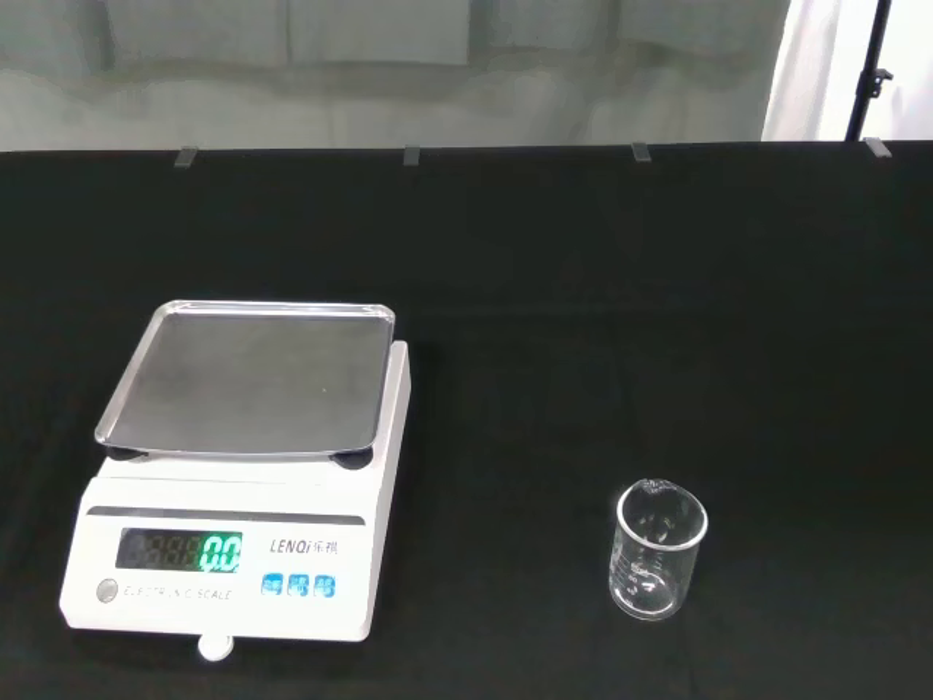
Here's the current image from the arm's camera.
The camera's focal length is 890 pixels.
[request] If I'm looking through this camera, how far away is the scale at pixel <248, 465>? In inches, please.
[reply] about 22.7 in
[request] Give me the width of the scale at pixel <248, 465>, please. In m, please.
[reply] about 0.186 m
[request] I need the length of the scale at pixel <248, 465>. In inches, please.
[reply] about 10.4 in
